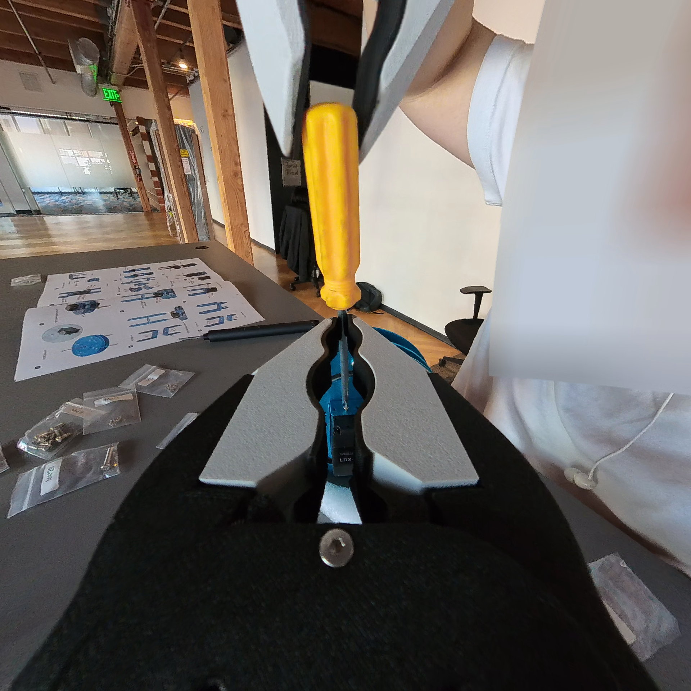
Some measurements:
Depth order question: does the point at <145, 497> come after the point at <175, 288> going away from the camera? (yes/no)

No.

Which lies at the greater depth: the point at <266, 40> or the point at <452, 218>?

The point at <452, 218>.

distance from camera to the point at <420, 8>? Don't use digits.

Seventy-four millimetres.

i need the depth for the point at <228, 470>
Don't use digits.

Sixty-seven millimetres.

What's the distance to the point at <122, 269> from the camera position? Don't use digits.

Six hundred forty-one millimetres.

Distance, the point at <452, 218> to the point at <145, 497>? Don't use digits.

Two thousand seven hundred eight millimetres.

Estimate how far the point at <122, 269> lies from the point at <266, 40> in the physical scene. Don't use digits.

Seven hundred forty-four millimetres.

